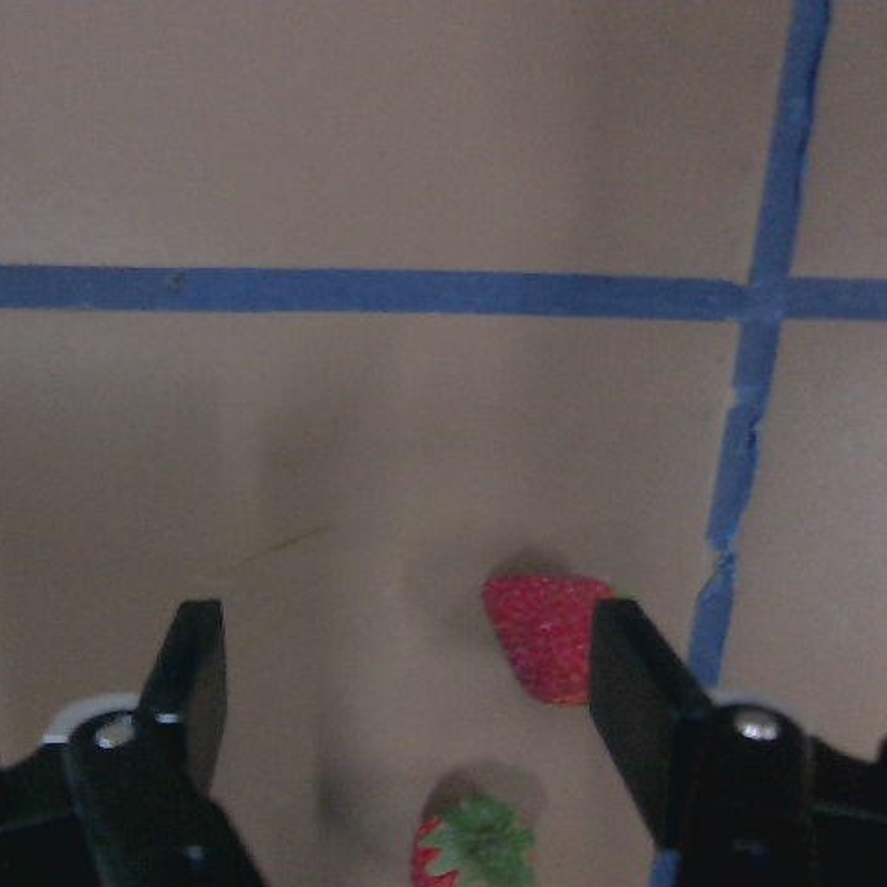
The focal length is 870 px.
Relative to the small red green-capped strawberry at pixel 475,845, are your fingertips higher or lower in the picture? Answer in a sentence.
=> The fingertips are higher in the picture.
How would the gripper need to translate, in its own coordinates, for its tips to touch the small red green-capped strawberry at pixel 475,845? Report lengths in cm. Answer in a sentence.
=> For the jaws to reach the small red green-capped strawberry at pixel 475,845, they need to travel 2.0 cm to the right, 7.3 cm down and 4.3 cm forward.
